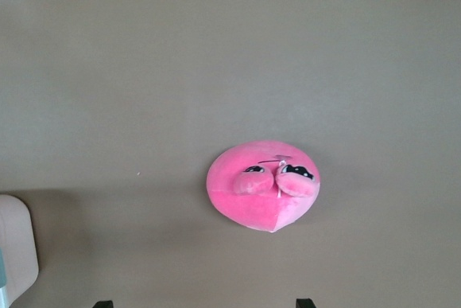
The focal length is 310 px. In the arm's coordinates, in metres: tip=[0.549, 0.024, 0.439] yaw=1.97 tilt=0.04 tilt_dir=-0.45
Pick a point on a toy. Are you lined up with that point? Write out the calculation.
Toy: at (264, 184)
Spot straight below the gripper: (224, 199)
Error right in the picture ≈ 0.056 m
Error up in the picture ≈ 0.033 m
Picture right, in the arm's axes = (cos(yaw), sin(yaw)) = (cos(1.97), sin(1.97)) = (-0.389, 0.921)
Picture up, in the arm's axes = (-sin(yaw), cos(yaw)) = (-0.921, -0.389)
Move = error right × picture right + error up × picture up = 0.056 × (-0.389, 0.921) + 0.033 × (-0.921, -0.389) = (-0.052, 0.039) m
New position = tip + move = (0.549, 0.024) + (-0.052, 0.039) = (0.497, 0.063) m
Distance to move = √((-0.052)² + 0.039²) = 0.065 m
Lined up (within 0.02 m)? 0.065 ≥ 0.02, so no
